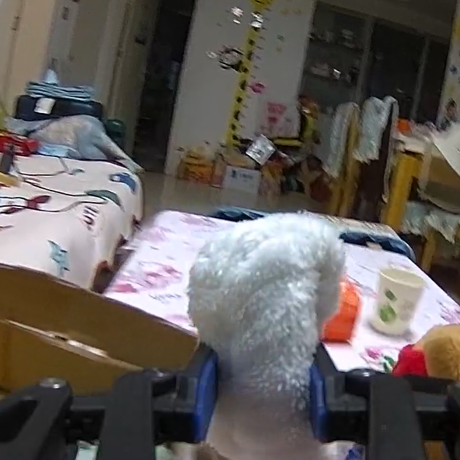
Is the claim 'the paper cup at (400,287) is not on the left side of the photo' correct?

Yes.

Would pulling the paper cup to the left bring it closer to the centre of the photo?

Yes.

